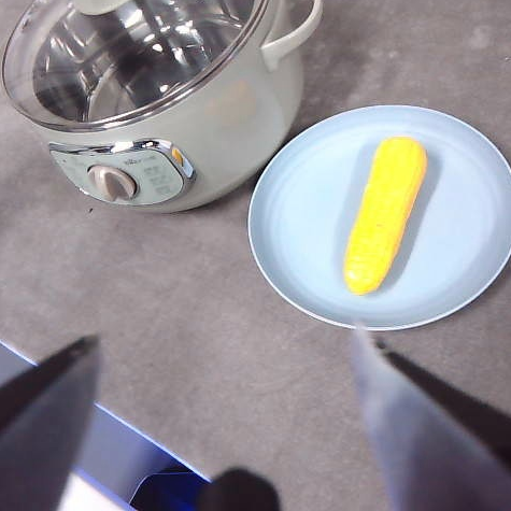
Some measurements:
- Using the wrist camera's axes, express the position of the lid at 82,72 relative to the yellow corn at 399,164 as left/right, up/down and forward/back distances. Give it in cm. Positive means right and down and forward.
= (-27.0, -10.6, 10.2)
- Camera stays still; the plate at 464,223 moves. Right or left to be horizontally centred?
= left
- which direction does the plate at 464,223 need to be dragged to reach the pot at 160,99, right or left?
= left
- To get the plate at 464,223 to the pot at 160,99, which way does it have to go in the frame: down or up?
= up
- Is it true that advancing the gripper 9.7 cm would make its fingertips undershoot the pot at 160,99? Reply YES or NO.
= YES
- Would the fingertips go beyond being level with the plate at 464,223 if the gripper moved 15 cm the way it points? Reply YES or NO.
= NO
